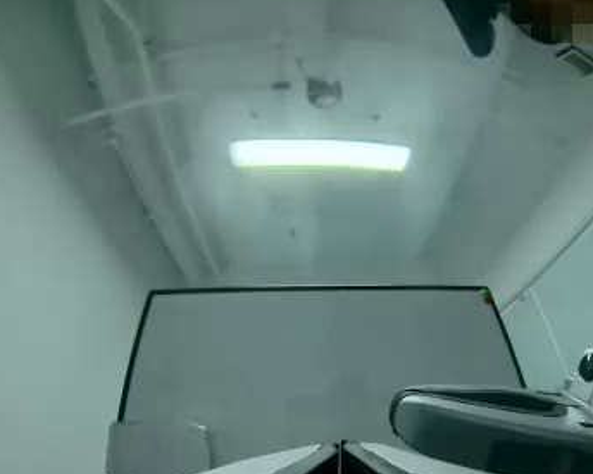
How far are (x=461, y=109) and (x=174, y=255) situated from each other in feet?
10.584

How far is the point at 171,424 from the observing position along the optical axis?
0.497 meters

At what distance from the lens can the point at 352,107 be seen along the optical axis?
204.9cm

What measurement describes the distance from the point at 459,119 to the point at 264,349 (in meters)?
2.364

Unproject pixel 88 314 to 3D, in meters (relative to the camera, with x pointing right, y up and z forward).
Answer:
(-1.662, -0.501, 1.750)

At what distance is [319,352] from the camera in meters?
0.665

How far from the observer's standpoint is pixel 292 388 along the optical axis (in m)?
0.590

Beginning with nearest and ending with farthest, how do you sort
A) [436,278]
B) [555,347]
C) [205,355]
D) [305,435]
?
[305,435] < [205,355] < [555,347] < [436,278]

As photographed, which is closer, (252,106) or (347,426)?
(347,426)

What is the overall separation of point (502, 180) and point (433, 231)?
931mm

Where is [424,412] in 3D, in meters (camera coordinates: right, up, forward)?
(0.059, -0.077, 0.091)

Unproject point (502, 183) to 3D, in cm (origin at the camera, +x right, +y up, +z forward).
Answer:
(203.8, 67.0, 226.9)

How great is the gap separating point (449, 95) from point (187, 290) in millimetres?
2287

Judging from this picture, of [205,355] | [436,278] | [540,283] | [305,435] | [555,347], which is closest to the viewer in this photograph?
[305,435]

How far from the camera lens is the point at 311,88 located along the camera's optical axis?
5.725 feet

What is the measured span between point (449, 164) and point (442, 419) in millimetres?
2692

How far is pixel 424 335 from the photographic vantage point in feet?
2.304

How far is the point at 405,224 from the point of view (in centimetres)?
279.7

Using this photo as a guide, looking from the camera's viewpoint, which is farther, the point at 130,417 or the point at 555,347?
the point at 555,347

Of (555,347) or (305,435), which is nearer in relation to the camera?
(305,435)

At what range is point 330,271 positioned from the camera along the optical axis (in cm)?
326.8

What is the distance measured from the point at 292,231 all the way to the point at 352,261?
83.3 centimetres

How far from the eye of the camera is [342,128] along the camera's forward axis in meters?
2.166
